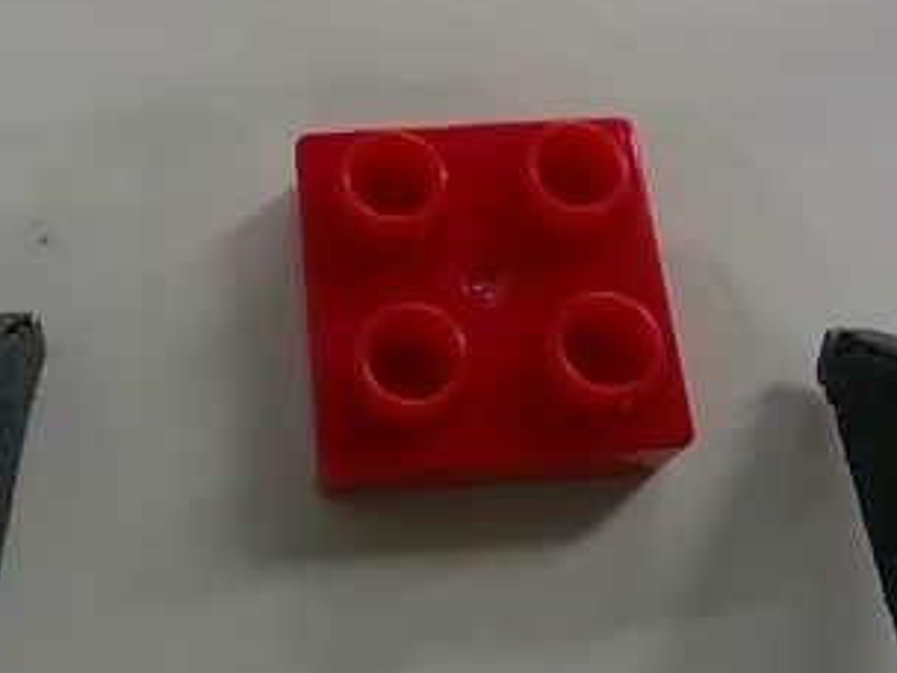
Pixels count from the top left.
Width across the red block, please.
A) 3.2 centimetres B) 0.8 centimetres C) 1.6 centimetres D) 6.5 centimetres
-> A) 3.2 centimetres
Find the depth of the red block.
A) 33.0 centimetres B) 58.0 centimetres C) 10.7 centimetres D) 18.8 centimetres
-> C) 10.7 centimetres
